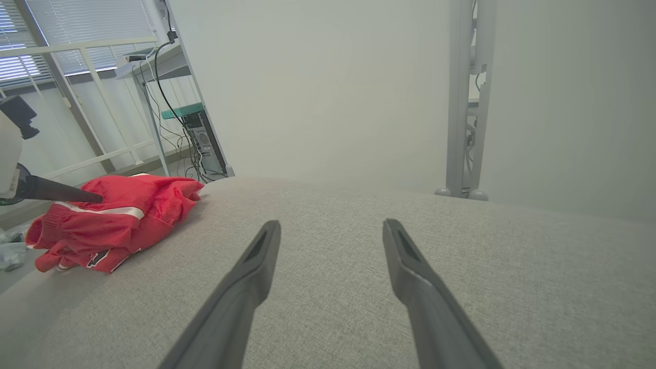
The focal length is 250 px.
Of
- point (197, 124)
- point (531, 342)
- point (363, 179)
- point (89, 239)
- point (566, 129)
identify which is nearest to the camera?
point (531, 342)

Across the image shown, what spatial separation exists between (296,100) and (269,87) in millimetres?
108

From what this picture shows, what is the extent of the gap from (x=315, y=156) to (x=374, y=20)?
0.393 metres

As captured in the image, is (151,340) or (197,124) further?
(197,124)

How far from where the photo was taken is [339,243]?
0.864ft

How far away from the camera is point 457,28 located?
443mm

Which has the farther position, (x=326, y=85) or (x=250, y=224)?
(x=326, y=85)

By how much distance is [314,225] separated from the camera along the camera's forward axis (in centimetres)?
30.7

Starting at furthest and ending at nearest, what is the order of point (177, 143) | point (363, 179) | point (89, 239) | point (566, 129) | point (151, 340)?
point (177, 143) → point (363, 179) → point (566, 129) → point (89, 239) → point (151, 340)

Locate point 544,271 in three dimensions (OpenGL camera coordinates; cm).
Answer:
(16.5, -6.7, -18.6)

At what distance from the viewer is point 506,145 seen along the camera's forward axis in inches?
18.79

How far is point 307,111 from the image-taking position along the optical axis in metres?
0.730

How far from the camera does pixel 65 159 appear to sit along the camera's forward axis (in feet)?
5.777

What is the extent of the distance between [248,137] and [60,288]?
0.715 m

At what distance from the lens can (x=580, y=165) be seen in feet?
1.369

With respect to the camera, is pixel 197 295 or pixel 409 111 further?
pixel 409 111

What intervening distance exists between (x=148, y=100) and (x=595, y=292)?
171.1cm

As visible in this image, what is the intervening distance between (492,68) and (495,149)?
15.2 centimetres

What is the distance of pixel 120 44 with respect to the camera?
5.830 ft

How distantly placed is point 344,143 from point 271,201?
0.353m

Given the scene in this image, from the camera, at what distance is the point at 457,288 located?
18.4 centimetres

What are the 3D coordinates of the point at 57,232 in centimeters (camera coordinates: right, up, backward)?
(-31.0, -5.7, -28.1)

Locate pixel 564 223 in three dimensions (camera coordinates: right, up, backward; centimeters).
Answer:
(23.4, -4.0, -24.1)
